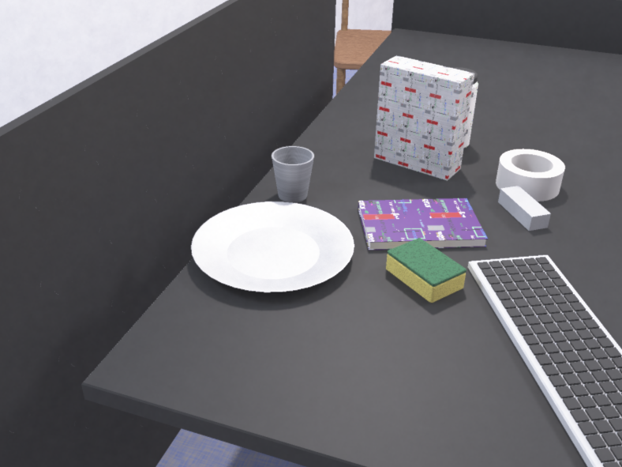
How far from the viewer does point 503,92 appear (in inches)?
67.31

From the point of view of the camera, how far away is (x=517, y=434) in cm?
80.8

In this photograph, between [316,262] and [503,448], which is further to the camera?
[316,262]

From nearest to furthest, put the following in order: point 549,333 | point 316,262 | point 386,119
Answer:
1. point 549,333
2. point 316,262
3. point 386,119

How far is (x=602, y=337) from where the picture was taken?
930 millimetres

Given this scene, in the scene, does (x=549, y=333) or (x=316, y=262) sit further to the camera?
(x=316, y=262)

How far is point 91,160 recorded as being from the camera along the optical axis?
1.129m

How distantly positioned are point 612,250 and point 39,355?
0.931m

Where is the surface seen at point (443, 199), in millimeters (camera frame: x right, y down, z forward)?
(233, -60, 1232)

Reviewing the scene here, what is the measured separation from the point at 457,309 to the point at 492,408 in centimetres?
18.9

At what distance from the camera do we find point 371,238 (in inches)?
44.22

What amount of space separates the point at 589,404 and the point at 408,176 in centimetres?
61.3

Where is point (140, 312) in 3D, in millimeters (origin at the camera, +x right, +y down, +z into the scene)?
(-337, 156, 1385)

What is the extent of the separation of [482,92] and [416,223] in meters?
0.679

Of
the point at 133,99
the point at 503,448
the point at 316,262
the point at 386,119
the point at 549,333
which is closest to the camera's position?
the point at 503,448

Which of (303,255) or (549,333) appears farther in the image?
(303,255)

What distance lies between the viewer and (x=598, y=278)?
1068 millimetres

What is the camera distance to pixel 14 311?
3.356 feet

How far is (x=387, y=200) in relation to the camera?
1227mm

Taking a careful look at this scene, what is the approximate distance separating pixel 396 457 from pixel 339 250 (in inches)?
15.41

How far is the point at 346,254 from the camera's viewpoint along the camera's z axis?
42.47 inches

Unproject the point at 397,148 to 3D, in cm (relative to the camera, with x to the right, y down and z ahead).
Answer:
(16.8, -16.5, 135.6)

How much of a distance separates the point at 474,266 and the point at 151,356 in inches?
19.47
